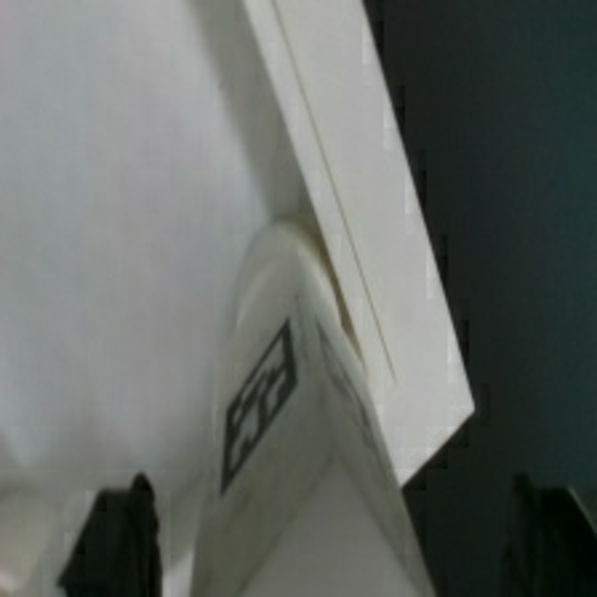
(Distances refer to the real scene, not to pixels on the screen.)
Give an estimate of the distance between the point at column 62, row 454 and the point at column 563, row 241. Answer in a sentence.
The distance is about 199 mm.
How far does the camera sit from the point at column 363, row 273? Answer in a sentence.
It's roughly 131 mm from the lens.
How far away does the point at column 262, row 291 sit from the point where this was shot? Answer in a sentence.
I'd estimate 124 mm.
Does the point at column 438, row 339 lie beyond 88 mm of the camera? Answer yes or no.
yes
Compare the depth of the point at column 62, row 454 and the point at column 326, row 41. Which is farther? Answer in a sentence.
The point at column 62, row 454 sits farther back.
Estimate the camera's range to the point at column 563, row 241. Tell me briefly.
About 166 mm from the camera.
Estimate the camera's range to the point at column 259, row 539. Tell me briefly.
Somewhere near 65 mm.
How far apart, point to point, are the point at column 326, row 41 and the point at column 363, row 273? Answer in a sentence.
It's about 40 mm.
